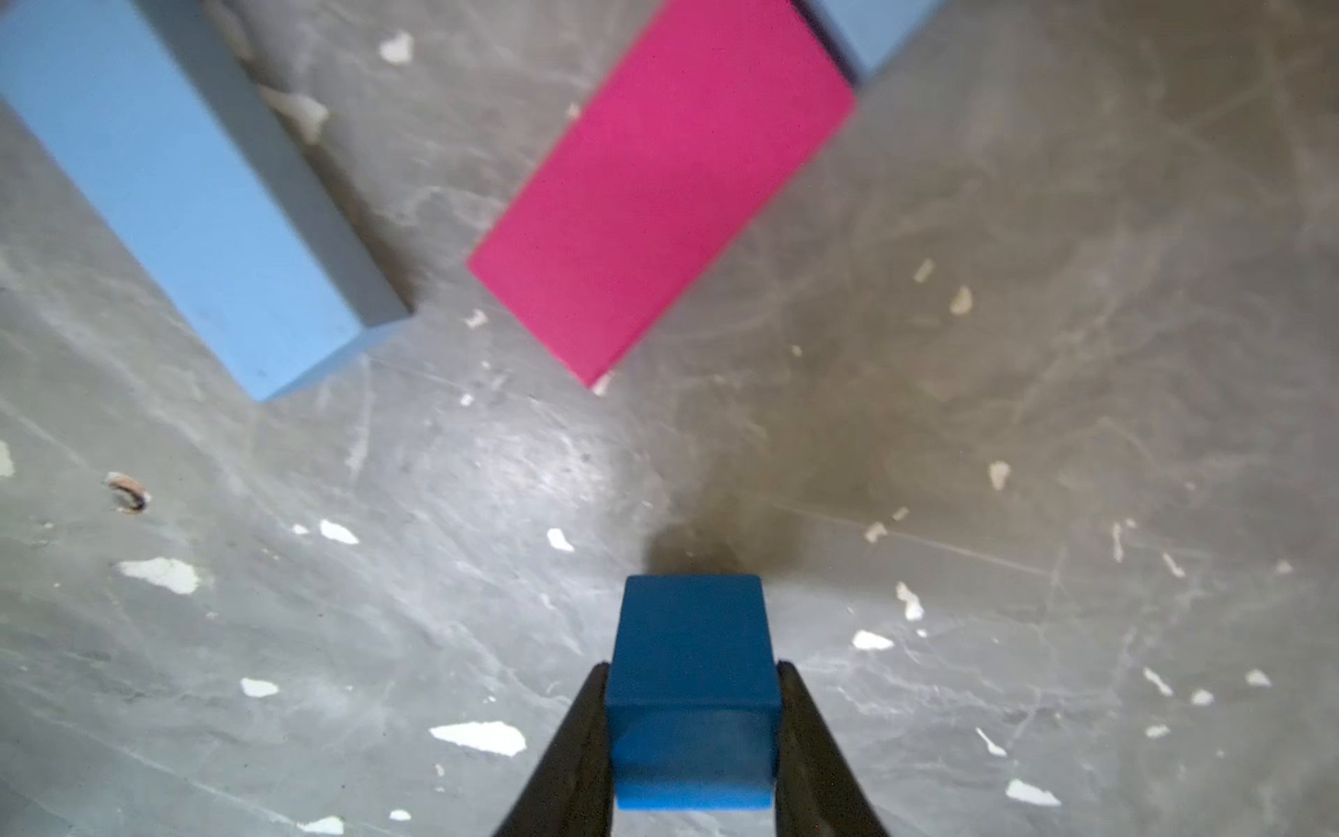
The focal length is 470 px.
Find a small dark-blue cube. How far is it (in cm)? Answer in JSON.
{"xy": [694, 687], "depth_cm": 8.3}
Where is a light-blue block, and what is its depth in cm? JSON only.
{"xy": [127, 88], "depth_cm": 7.2}
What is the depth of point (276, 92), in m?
0.084
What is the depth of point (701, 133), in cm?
7.1
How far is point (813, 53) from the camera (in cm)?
6.7
